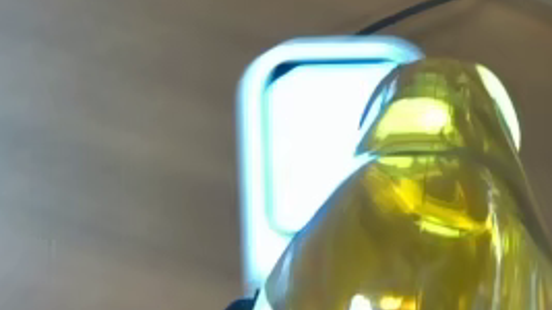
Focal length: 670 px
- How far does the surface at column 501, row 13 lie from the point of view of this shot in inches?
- 17.1in
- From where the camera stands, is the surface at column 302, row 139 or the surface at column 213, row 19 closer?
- The surface at column 302, row 139
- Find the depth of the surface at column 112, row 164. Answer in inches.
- 15.6in
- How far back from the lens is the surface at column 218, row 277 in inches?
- 15.1in
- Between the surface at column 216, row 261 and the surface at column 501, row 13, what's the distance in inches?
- 9.6in
